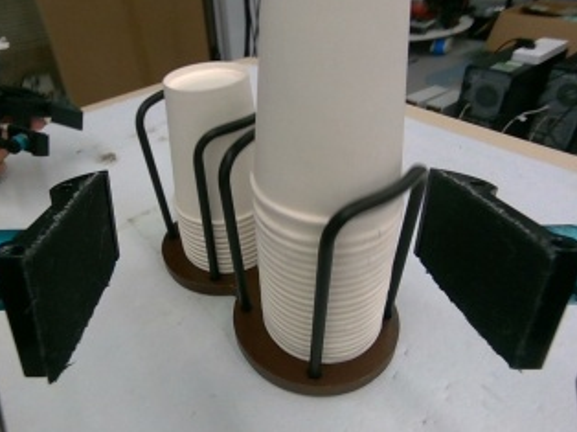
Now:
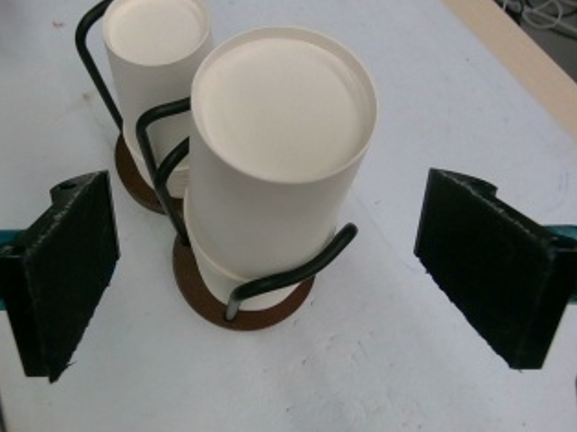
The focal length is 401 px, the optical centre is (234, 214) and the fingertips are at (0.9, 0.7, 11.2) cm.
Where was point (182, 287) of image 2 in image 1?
[251, 353]
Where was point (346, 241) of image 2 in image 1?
[415, 176]
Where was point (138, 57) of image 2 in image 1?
[194, 87]
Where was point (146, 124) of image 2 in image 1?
[202, 148]
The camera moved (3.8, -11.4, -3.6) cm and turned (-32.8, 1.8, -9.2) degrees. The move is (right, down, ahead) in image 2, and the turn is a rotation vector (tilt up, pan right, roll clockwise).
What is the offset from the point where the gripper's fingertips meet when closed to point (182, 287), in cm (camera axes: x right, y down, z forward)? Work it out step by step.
Match in image 1: (251, 353)
Lens distortion: small
Corrected for the turn = (251, 353) rotated by (32.8, -1.8, 9.2) degrees = (235, 117)
Shift in y = 117 − 287 = -170 px
Pixels from centre = 117 − 214 = -97 px
Depth = (focal length × move down − pixels from centre × move ahead) ÷ shift = (401 × (-11.4) − (-97) × (-3.6)) ÷ (-170) = (-4571.4 − 349.2) ÷ (-170) = -4920.6 ÷ (-170) = 28.9 cm
Right of the camera = (x − centre x) × depth ÷ focal length = (182 − 234) × 28.9 ÷ 401 = -3.7 cm
Down from the camera = (y − centre y) × depth ÷ focal length = (287 − 214) × 28.9 ÷ 401 = 5.3 cm
From the fingertips = (right, down, depth) − fingertips = (-3.7, 5.3, 28.9) − (0.9, 0.7, 11.2) = (-4.6, 4.6, 17.7) cm
Between the fingers? no
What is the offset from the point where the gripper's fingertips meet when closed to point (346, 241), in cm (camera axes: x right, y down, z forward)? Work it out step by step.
Match in image 1: (415, 176)
Lens distortion: small
Corrected for the turn = (415, 176) rotated by (32.8, -1.8, 9.2) degrees = (466, -57)
Shift in y = -57 − 241 = -298 px
Pixels from centre = -57 − 214 = -271 px
Depth = (focal length × move down − pixels from centre × move ahead) ÷ shift = (401 × (-11.4) − (-271) × (-3.6)) ÷ (-298) = (-4571.4 − 975.6) ÷ (-298) = -5547 ÷ (-298) = 18.6 cm
Right of the camera = (x − centre x) × depth ÷ focal length = (346 − 234) × 18.6 ÷ 401 = 5.2 cm
Down from the camera = (y − centre y) × depth ÷ focal length = (241 − 214) × 18.6 ÷ 401 = 1.3 cm
From the fingertips = (right, down, depth) − fingertips = (5.2, 1.3, 18.6) − (0.9, 0.7, 11.2) = (4.3, 0.6, 7.4) cm
Between the fingers? no
